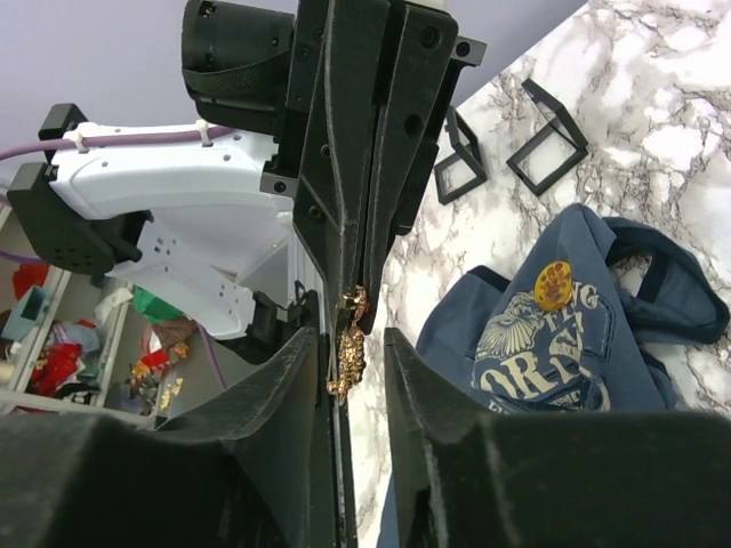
| the point at (248, 88) vs the point at (114, 329) nearer camera | the point at (248, 88) |
| the point at (23, 222) depth (from camera) | 34.9 cm |
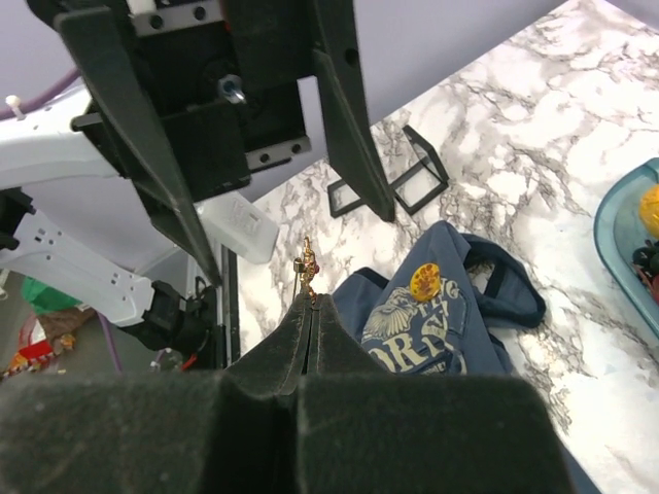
| the point at (101, 22) vs the point at (269, 353) nearer camera | the point at (269, 353) |
| the point at (326, 321) depth (from camera) | 11.1 cm |
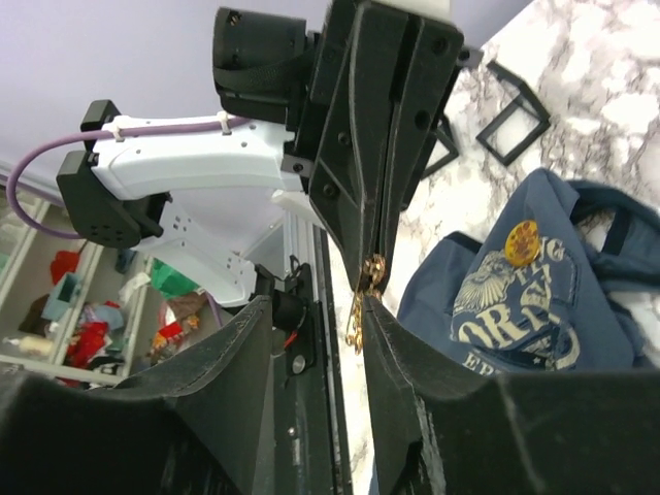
| the point at (261, 469) vs the point at (196, 400) nearer camera | the point at (196, 400) |
| the point at (328, 251) depth (from camera) | 72.7 cm |
